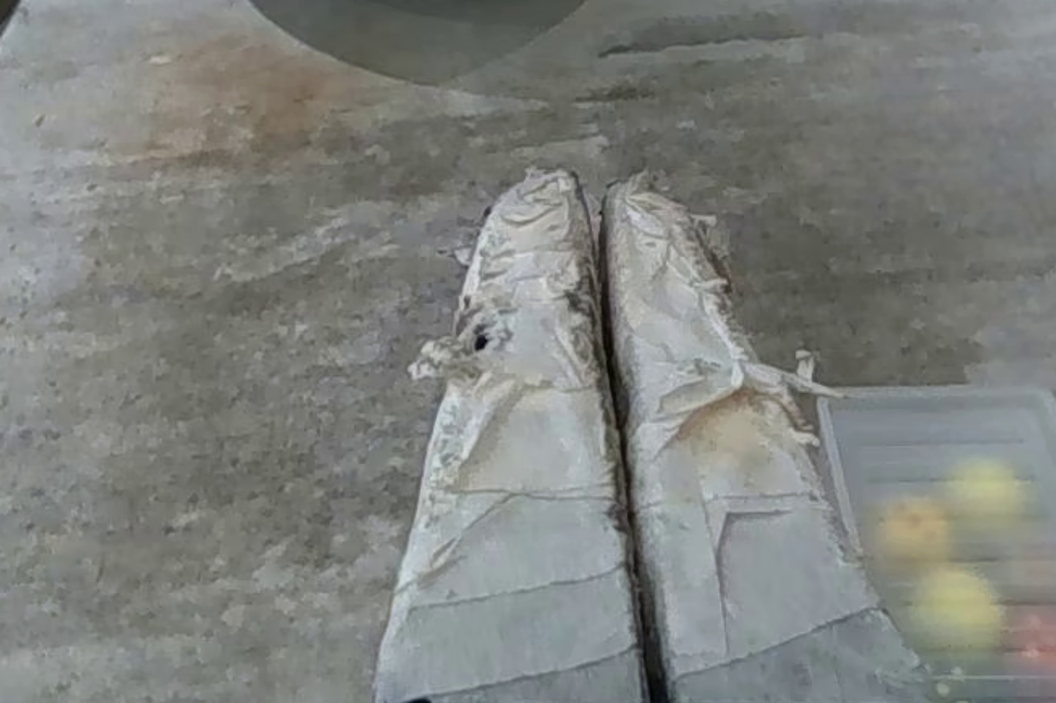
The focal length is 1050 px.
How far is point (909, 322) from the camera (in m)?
0.973
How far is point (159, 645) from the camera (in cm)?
79.1
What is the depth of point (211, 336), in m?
1.007
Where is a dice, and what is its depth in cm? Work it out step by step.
Location: (1045, 644)
Edge pixels: (1044, 688), (1052, 606)
Span in the image = sqrt((1052 - 1044)^2 + (688 - 606)^2) = 82 px
Physical span ≈ 5.6 cm
Distance from the camera = focal length * physical span / span in the image = 1050 * 5.6 / 82 = 71.7 cm
